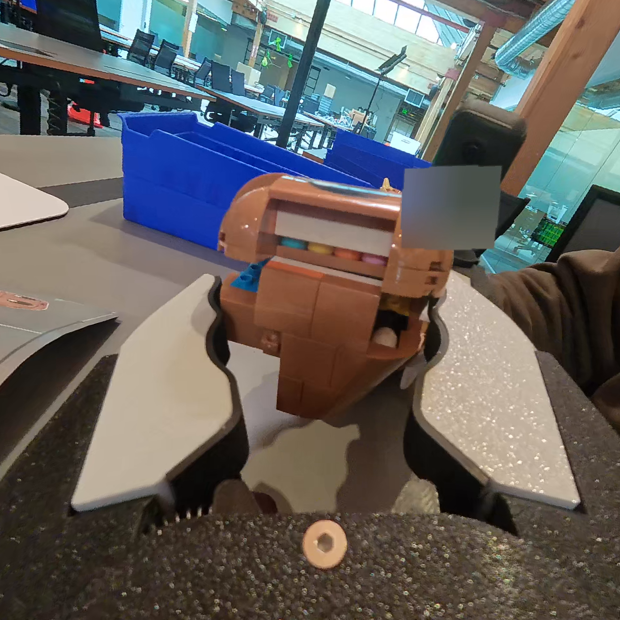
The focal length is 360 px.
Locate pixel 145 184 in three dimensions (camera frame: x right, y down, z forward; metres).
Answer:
(-0.162, -0.126, 0.364)

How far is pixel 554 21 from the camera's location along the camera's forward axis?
3512 millimetres

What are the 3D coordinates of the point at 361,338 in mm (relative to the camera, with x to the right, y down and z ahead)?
(14, 7, 97)

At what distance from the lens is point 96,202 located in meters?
0.40

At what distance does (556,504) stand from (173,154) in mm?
375

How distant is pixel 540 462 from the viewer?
2.47 inches

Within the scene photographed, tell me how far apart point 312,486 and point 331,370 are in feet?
0.40

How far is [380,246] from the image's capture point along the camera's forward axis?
0.09 metres

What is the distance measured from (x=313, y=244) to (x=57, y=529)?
0.243 feet

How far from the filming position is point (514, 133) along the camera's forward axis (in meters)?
0.19

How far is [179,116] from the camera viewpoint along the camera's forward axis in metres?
0.45

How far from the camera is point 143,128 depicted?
0.38 meters

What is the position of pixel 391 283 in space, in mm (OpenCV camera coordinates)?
(21, -7, 88)

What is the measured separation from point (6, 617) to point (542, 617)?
67 mm

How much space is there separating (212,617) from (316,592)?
0.50 inches

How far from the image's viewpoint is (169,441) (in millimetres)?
70

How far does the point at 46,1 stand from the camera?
7.583ft

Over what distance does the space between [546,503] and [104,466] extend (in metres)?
0.07
